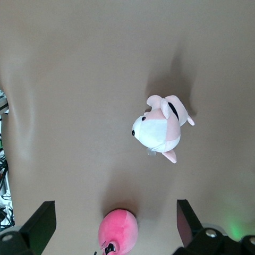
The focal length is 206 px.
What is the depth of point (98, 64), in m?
0.557
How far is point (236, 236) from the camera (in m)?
0.836
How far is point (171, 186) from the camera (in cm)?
73.7
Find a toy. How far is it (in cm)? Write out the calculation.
Location: (118, 231)
Endpoints: (98, 231), (137, 231)
Apparent span = 137 - 98 = 39 px
True span ≈ 14.8 cm
Distance = focal length · true span / apparent span = 206 · 14.8 / 39 = 78.2 cm
